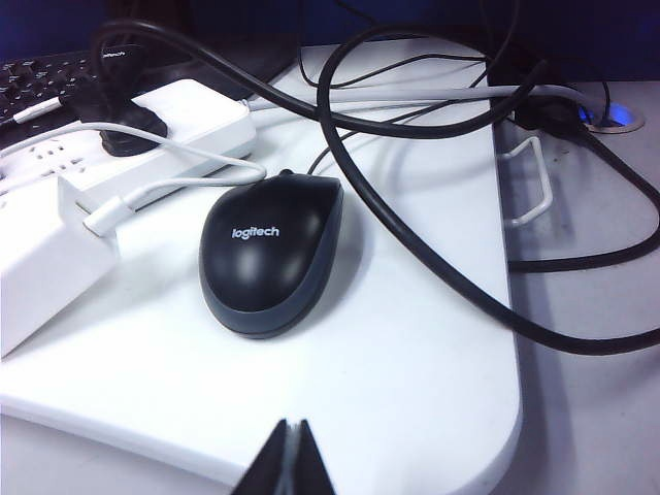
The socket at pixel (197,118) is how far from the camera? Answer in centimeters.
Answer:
29.8 cm
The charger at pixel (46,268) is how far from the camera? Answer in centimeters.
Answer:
18.7 cm
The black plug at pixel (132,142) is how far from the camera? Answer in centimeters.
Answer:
26.7 cm
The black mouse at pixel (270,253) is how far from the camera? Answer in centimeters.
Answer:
18.7 cm
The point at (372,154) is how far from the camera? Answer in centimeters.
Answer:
30.7 cm
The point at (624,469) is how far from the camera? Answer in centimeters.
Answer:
19.3 cm
